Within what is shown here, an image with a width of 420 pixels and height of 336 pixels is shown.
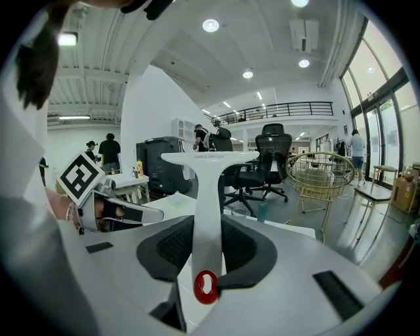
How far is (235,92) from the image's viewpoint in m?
4.772

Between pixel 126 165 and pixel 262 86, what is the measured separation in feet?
21.414

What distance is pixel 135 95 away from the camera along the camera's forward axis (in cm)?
149.7

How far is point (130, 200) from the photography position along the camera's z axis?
40.38 inches

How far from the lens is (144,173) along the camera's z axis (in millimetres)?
1660

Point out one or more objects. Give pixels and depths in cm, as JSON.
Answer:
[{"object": "white T-shaped squeegee", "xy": [206, 197], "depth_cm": 10.2}]

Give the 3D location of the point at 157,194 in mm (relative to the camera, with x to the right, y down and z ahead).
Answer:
(-881, 473, 1566)

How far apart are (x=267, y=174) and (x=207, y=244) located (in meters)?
1.441

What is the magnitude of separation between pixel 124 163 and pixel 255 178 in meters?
1.905

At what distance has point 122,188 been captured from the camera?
829mm

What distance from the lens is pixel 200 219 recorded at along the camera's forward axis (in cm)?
9.3

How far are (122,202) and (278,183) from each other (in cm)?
162.0

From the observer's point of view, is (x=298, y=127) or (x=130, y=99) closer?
(x=130, y=99)

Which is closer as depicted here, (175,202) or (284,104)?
(175,202)

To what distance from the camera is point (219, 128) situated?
4.194ft

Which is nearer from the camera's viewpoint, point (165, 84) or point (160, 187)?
point (160, 187)

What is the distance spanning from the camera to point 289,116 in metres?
3.743

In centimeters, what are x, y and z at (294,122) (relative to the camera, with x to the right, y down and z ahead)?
(417.4, -214.5, 368.9)
